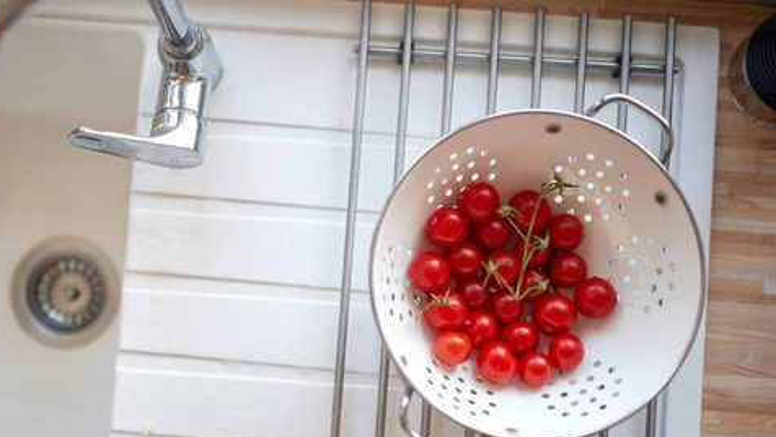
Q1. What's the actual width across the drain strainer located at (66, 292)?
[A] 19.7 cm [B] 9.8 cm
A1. B

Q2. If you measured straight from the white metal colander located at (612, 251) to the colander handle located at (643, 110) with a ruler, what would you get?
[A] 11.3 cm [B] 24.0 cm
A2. A

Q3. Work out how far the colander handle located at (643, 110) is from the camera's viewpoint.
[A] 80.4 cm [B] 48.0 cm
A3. A

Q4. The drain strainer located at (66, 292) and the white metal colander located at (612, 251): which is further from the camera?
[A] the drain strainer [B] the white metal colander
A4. A

